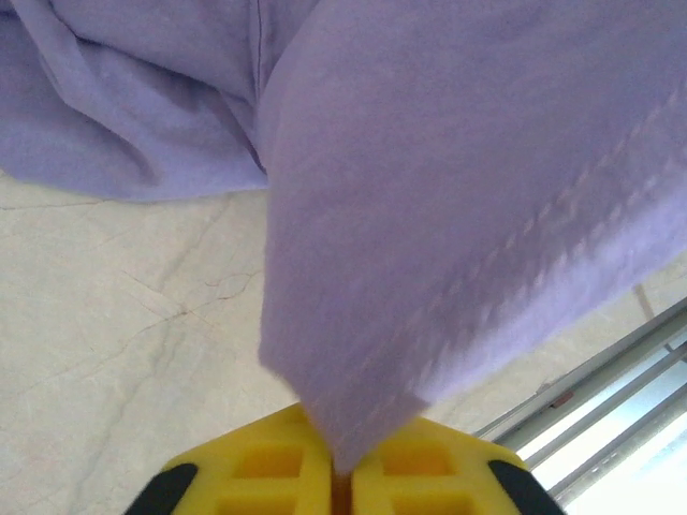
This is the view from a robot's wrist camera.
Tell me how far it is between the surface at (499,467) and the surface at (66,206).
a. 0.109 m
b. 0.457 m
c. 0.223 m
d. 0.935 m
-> c. 0.223 m
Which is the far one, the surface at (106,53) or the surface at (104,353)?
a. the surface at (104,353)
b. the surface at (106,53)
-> a. the surface at (104,353)
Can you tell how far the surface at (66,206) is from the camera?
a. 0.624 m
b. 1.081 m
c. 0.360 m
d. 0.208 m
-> d. 0.208 m
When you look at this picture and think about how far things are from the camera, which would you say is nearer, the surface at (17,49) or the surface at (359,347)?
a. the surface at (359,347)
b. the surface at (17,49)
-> a. the surface at (359,347)
